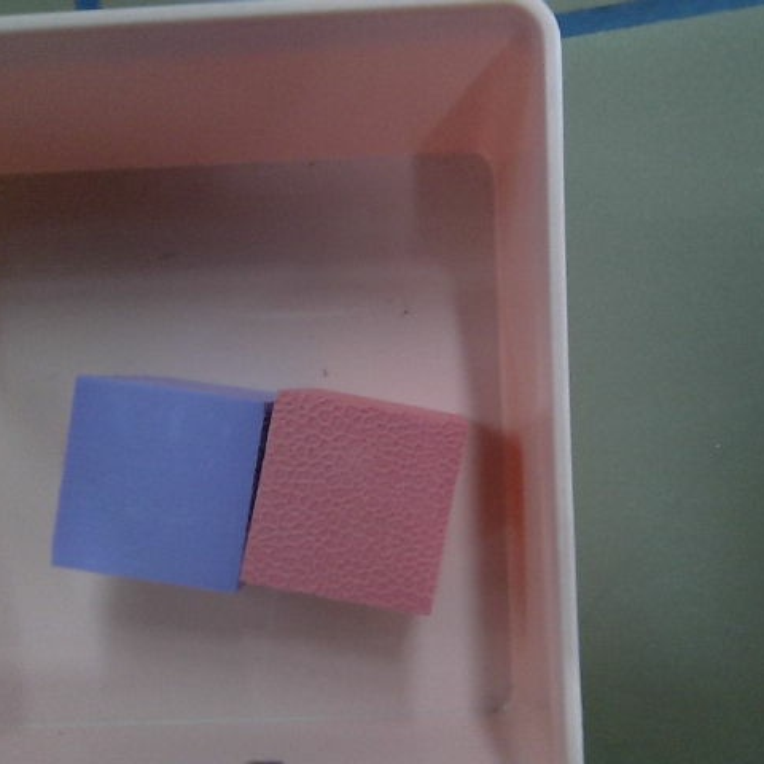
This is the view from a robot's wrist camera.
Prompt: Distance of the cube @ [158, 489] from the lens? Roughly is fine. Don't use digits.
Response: Nine inches.

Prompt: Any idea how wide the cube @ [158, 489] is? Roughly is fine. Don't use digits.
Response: Two inches.

